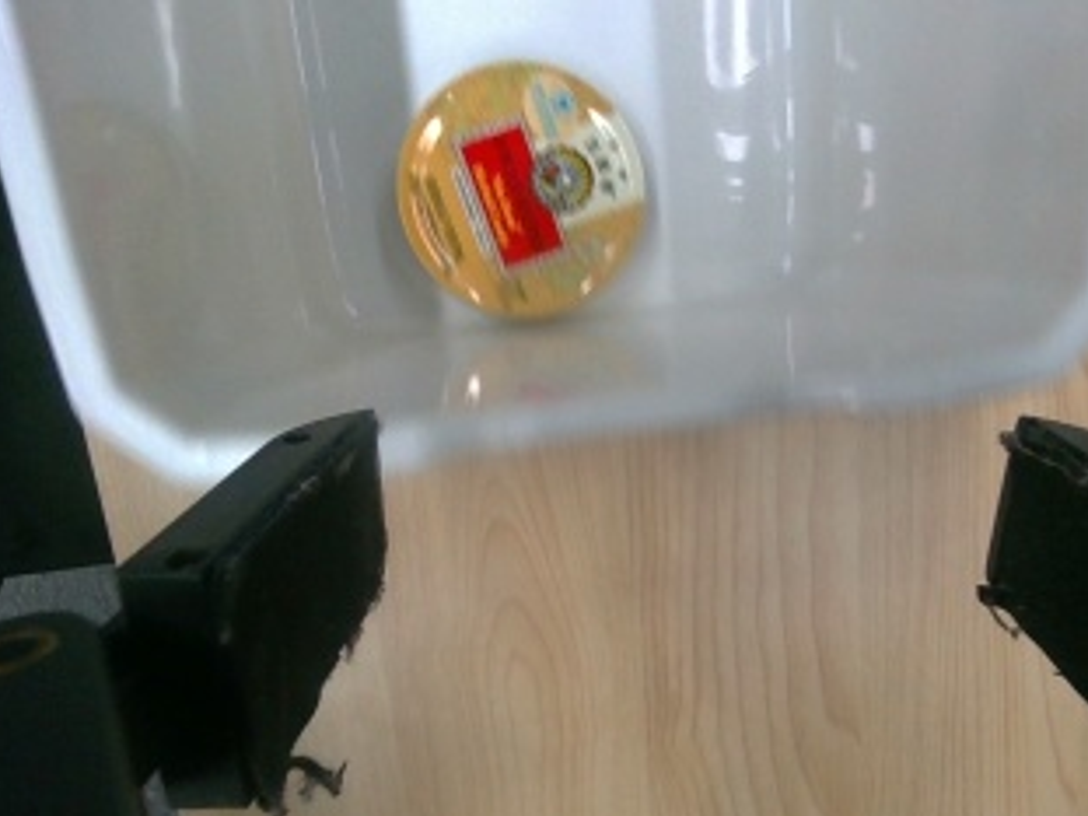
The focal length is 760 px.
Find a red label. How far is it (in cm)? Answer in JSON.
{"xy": [495, 155], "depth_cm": 21.2}
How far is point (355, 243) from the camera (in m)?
0.232
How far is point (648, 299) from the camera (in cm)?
24.6
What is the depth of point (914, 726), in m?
0.299
